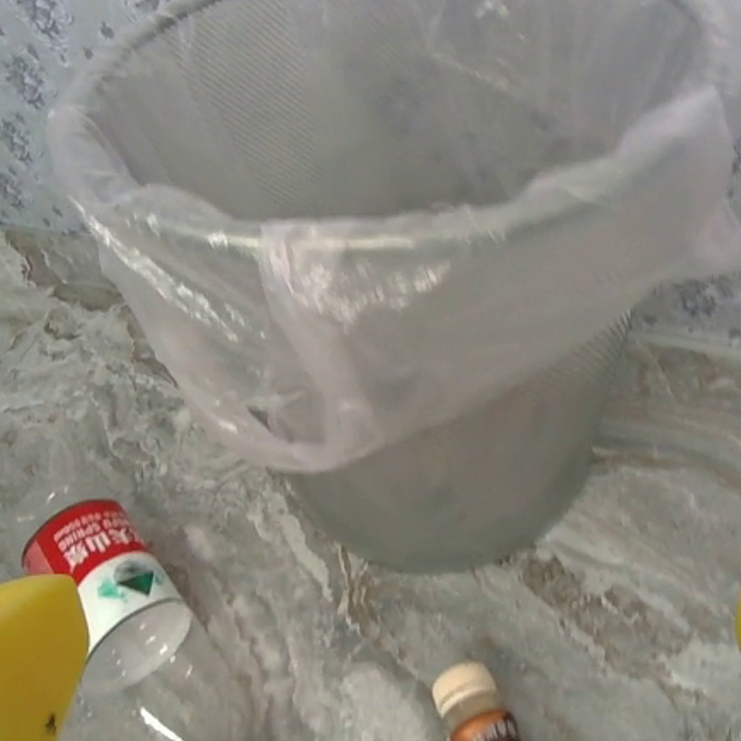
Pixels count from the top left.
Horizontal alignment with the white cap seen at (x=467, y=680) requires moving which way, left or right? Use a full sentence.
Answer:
With the gripper as reference, the white cap seen at (x=467, y=680) sits to the right.
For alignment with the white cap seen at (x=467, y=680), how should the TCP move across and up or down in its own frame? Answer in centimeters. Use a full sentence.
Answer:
The in-plane displacement from the gripper axis to the white cap seen at (x=467, y=680) amounts to 3.2 cm to the right and 22.5 cm down.
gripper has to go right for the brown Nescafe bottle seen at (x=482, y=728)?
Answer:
Yes.
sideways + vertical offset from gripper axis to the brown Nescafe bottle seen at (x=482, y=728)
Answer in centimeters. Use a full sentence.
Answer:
To line the gripper up with the brown Nescafe bottle seen at (x=482, y=728) in its own frame, it should move 3.7 cm to the right and 22.6 cm down.
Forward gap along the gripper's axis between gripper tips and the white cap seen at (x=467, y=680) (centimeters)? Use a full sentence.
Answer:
To be level with the white cap seen at (x=467, y=680), the gripper must still advance 16.4 cm.
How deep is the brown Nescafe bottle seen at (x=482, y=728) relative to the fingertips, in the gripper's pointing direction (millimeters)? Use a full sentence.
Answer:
The approach-axis offset between the TCP and the brown Nescafe bottle seen at (x=482, y=728) is 139 mm.
